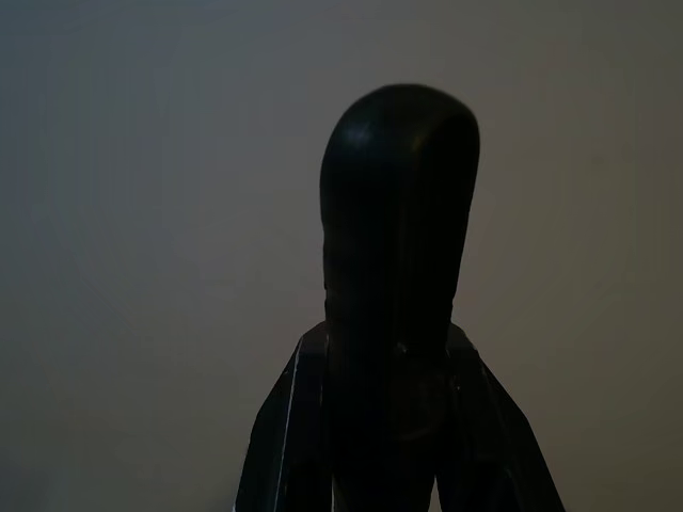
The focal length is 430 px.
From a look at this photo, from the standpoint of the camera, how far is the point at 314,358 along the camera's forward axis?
7.8 cm

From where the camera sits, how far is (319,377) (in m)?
0.074

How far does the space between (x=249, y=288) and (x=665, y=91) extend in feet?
1.295

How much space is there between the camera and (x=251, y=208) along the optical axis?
411mm

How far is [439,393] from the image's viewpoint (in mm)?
71

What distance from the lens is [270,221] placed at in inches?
16.22

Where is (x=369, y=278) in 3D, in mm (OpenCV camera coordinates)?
(4, 4, 63)

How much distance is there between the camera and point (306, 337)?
3.34 inches

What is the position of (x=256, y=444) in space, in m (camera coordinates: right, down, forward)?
(-0.013, 0.030, 0.066)

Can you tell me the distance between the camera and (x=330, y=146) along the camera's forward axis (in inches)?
2.55

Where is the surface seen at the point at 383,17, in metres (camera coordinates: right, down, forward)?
(0.033, -0.186, 0.344)

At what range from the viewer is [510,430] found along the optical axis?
6.6cm

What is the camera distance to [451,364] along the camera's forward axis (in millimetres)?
77
